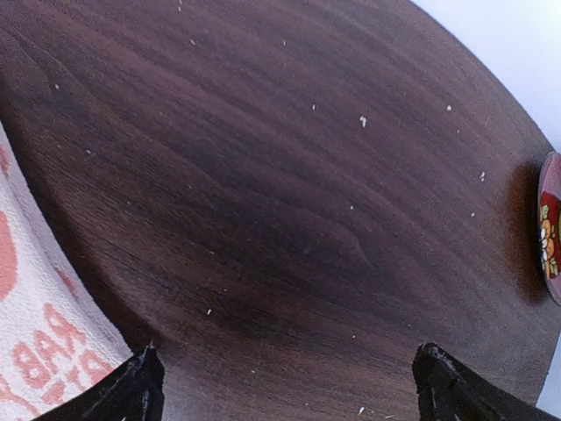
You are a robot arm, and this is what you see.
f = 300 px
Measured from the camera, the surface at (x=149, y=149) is 13.4 cm away.
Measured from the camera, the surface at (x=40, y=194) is 11.5 cm away.
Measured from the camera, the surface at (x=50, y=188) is 11.7 cm away.
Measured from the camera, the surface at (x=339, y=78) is 17.0 cm away.
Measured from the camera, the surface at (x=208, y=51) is 15.0 cm away.
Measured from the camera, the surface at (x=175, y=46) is 14.6 cm away.
